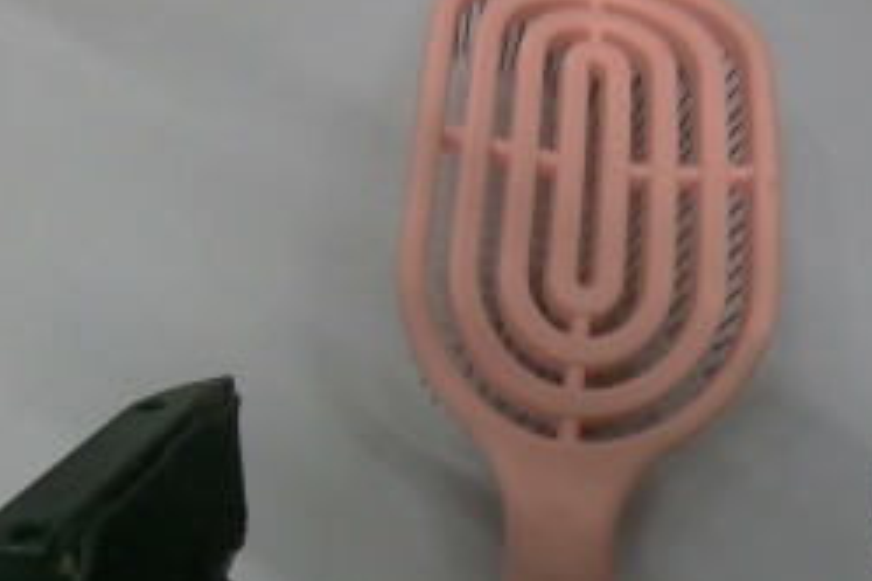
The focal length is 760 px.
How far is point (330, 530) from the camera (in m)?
0.158
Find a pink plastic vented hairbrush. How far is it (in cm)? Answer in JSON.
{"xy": [586, 246], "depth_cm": 15.2}
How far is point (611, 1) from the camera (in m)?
0.163
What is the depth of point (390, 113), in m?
0.186
